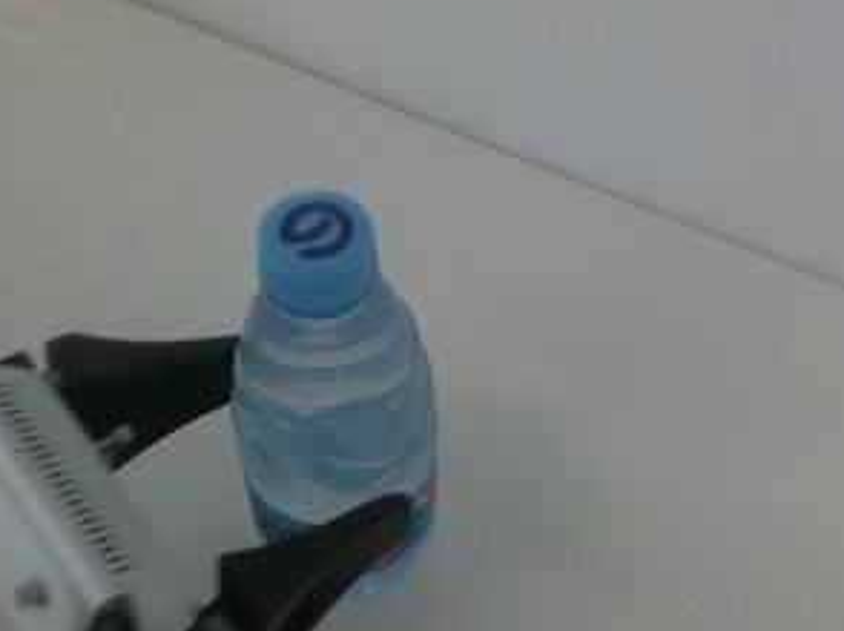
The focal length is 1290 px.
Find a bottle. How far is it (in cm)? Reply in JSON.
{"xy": [331, 400], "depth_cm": 35.7}
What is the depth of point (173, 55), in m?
0.602
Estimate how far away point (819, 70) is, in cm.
44.5
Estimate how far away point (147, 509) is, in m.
0.475
